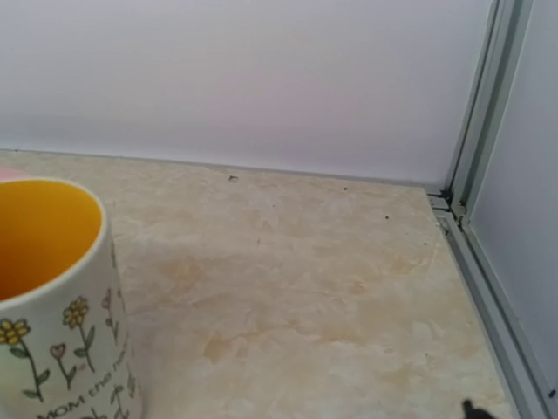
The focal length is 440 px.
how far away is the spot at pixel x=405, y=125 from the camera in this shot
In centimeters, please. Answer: Depth: 47.2 centimeters.
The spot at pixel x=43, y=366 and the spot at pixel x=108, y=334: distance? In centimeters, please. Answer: 2.8 centimeters or so.
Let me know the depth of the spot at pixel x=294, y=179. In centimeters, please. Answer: Somewhere near 45.3 centimeters.
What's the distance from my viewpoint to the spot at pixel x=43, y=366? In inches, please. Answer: I'd say 5.5 inches.
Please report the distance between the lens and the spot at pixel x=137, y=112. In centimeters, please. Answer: 48.0 centimeters or so.
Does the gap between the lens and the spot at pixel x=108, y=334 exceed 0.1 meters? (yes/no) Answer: yes
